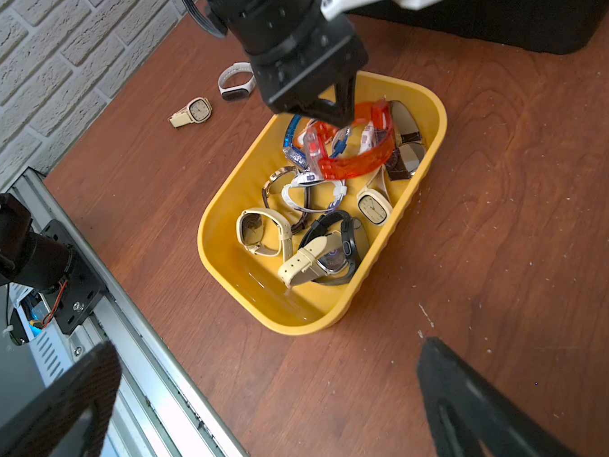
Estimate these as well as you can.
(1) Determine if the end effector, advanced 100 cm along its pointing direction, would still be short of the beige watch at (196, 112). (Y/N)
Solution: N
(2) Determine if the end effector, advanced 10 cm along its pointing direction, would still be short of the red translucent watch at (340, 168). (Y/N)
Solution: Y
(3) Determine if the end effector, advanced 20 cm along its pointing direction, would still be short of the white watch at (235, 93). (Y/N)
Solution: Y
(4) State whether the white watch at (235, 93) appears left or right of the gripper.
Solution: I'm going with left.
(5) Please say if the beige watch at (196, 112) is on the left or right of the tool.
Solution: I'd say left.
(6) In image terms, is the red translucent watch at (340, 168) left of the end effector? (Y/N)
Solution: N
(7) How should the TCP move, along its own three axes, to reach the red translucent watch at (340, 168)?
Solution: Shift 6.3 cm to the right, 2.8 cm down and 20.7 cm forward.
